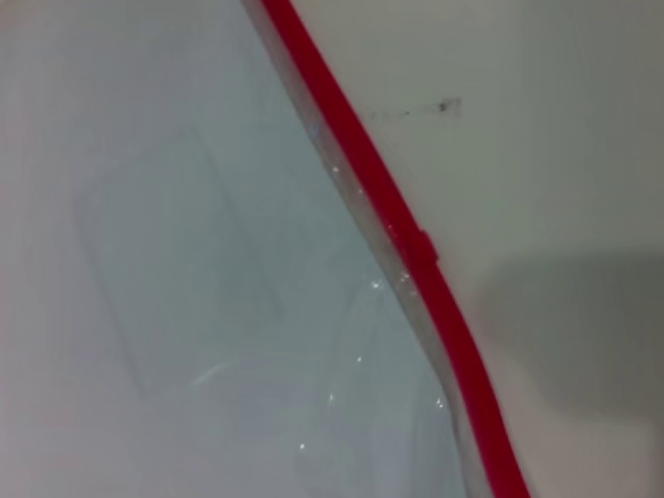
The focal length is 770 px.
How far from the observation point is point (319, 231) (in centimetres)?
28.6

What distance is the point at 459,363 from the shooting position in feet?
0.841

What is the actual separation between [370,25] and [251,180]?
7.6 cm

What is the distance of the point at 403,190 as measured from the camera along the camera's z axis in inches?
11.00

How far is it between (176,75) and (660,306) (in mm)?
208

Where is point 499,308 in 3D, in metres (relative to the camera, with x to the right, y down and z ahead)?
(0.056, 0.020, 0.258)

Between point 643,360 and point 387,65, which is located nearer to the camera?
point 643,360

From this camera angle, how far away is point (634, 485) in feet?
0.760

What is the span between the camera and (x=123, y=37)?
34.1 centimetres

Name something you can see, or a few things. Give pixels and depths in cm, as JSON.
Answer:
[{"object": "zipper", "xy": [384, 193], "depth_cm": 28.0}, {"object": "bag", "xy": [157, 269], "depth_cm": 30.4}]

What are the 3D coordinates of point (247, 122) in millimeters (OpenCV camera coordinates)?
(-34, -51, 308)

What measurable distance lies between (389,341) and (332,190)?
61mm

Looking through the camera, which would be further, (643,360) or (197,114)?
(197,114)

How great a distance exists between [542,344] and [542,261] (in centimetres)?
2.7

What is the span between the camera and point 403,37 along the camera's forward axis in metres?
0.296

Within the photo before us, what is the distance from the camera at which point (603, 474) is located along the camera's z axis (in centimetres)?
23.5

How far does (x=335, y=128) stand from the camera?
29.4 cm
